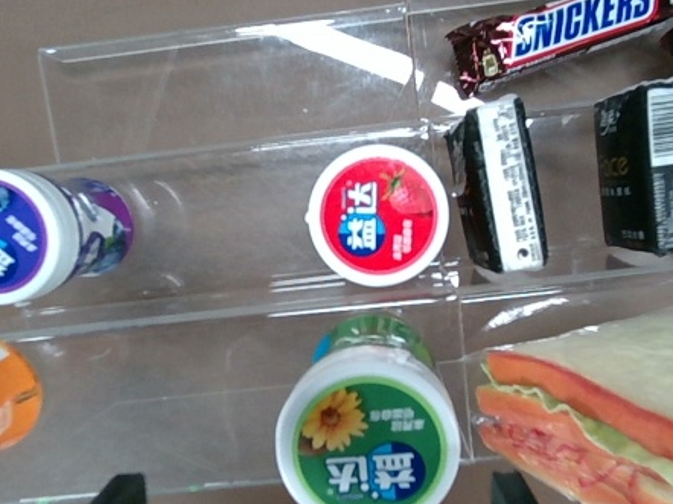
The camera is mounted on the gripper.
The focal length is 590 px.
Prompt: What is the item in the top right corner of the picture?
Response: A Snickers bar

Prompt: how much do we shift the wrist sideways to center the fingers on the green gum near (367, 439)
Response: right by 0.5 inches

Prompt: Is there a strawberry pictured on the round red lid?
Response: Yes, there is

Prompt: How far to go forward till I'm level with the green gum near (367, 439)?
Response: 0.8 inches

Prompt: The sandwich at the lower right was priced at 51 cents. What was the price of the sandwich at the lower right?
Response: The sandwich was priced at 51 cents.

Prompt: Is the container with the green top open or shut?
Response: The container with the green top is shut.

Prompt: wrist view, how much up or down to line the jaws with the green gum near (367, 439)?
Response: up by 0.1 inches

